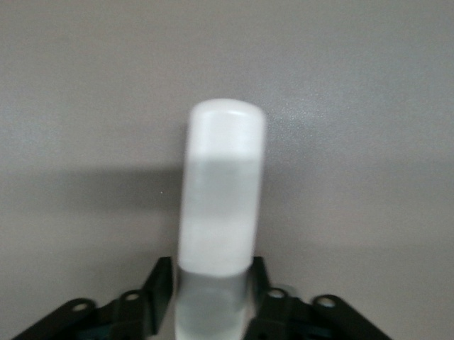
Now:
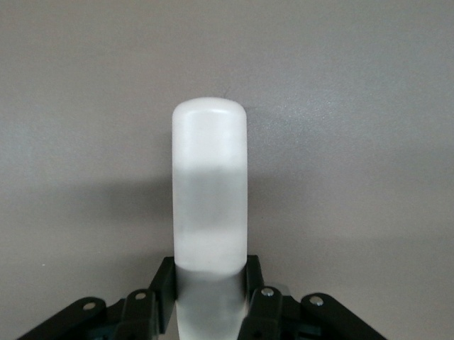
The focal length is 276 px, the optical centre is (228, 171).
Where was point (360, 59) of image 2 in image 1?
[340, 70]
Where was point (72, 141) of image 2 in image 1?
[28, 132]
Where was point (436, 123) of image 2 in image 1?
[412, 143]
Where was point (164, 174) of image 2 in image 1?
[125, 175]
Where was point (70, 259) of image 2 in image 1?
[18, 258]
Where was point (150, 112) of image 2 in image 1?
[114, 107]
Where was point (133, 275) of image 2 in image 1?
[86, 279]
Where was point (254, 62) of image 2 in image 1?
[229, 63]
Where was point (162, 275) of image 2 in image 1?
on the gripper
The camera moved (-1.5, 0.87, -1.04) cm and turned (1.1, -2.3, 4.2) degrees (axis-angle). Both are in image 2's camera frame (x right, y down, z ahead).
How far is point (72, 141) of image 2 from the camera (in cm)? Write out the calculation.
In image 1: (28, 132)
Lens distortion: small
Corrected for the turn = (28, 132) rotated by (-1.1, 2.3, -4.2) degrees = (43, 152)
Shift in x = 43 − 72 = -29 px
Pixels from centre = 43 − 228 = -185 px
Depth = (focal length × move right − pixels from centre × move ahead) / shift = (276 × (-1.5) − (-185) × (-1.04)) / (-29) = (-414 − 192.4) / (-29) = -606.4 / (-29) = 20.9 cm
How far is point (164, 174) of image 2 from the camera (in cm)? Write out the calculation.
In image 1: (125, 175)
Lens distortion: small
Corrected for the turn = (125, 175) rotated by (-1.1, 2.3, -4.2) degrees = (138, 187)
Shift in x = 138 − 164 = -26 px
Pixels from centre = 138 − 228 = -90 px
Depth = (focal length × move right − pixels from centre × move ahead) / shift = (276 × (-1.5) − (-90) × (-1.04)) / (-26) = (-414 − 93.6) / (-26) = -507.6 / (-26) = 19.5 cm
